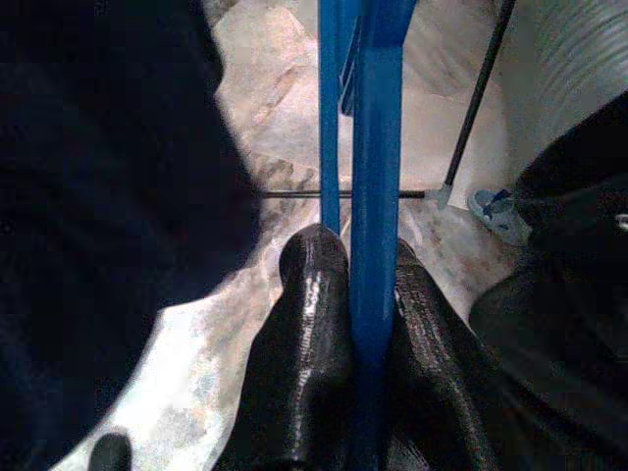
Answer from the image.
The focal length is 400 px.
Query: Which is the closer of the two, the point at (364,277) or the point at (166,428)?
Result: the point at (364,277)
Query: Which is the closer of the two, the point at (230,381) or the point at (446,341)?
Result: the point at (446,341)
Query: Which is the closer of the two, the point at (404,355) or the point at (255,20)?
Result: the point at (404,355)
Query: how far away is the point at (397,56) from the camera in this shot
Result: 6.3 cm
Query: Estimate how far the point at (230,381) lies from the point at (255,20) in the physical scene.
Result: 88.6 cm
Query: How far off is the point at (446,341) from the point at (397,56)?
Result: 4.5 cm
Query: In three-dimensional space, how far apart are the point at (364,277) and the point at (404,355)?
Result: 1.3 cm
